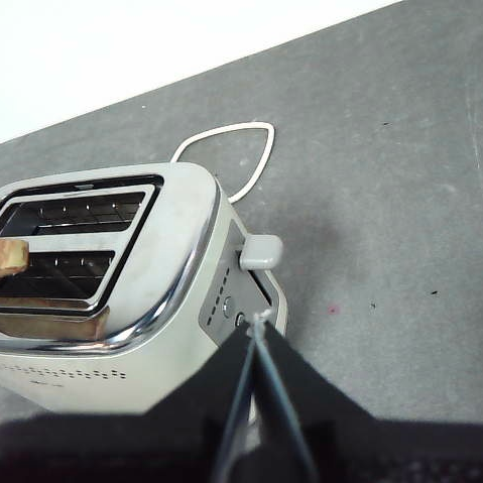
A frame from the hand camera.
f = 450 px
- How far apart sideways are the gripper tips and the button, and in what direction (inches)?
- 0.9 inches left
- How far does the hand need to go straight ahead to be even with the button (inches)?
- 6.0 inches
